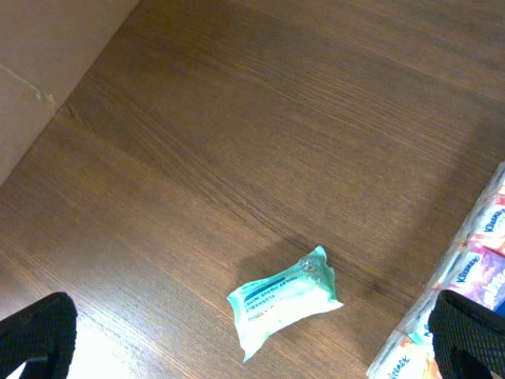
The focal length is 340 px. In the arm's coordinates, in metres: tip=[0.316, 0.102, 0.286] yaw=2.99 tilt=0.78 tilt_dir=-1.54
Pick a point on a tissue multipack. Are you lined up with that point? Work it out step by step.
Tissue multipack: at (504, 247)
Going straight down, the gripper lands at: (310, 303)
Error right in the image ≈ 0.174 m
Error up in the image ≈ 0.049 m
Image right, in the arm's axes = (cos(yaw), sin(yaw)) = (cos(2.99), sin(2.99)) = (-0.989, 0.151)
Image up, in the arm's axes = (-sin(yaw), cos(yaw)) = (-0.151, -0.989)
Move = error right * image right + error up * image up = 0.174 * (-0.989, 0.151) + 0.049 * (-0.151, -0.989) = (-0.179, -0.022) m
New position = tip + move = (0.316, 0.102) + (-0.179, -0.022) = (0.137, 0.080) m
Length of the move = sqrt((-0.179)^2 + (-0.022)^2) = 0.180 m
Lined up (within 0.02 m)? 0.180 >= 0.02, so no
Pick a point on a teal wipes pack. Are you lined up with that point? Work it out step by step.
Teal wipes pack: at (282, 298)
Going straight down, the gripper lands at: (310, 303)
Error right in the image ≈ -0.027 m
Error up in the image ≈ 0.005 m
Image right, in the arm's axes = (cos(yaw), sin(yaw)) = (cos(2.99), sin(2.99)) = (-0.989, 0.151)
Image up, in the arm's axes = (-sin(yaw), cos(yaw)) = (-0.151, -0.989)
Move = error right * image right + error up * image up = -0.027 * (-0.989, 0.151) + 0.005 * (-0.151, -0.989) = (0.026, -0.009) m
New position = tip + move = (0.316, 0.102) + (0.026, -0.009) = (0.342, 0.093) m
Length of the move = sqrt(0.026^2 + (-0.009)^2) = 0.028 m
Lined up (within 0.02 m)? 0.028 >= 0.02, so no
